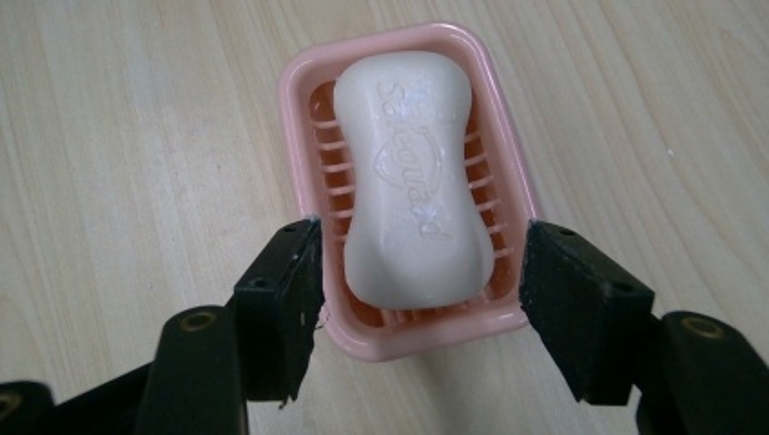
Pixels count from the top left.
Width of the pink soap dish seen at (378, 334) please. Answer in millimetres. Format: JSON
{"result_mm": 84}
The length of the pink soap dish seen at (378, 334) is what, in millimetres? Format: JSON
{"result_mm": 119}
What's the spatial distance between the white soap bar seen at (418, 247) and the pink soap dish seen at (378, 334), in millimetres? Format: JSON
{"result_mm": 34}
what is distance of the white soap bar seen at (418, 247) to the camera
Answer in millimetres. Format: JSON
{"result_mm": 124}
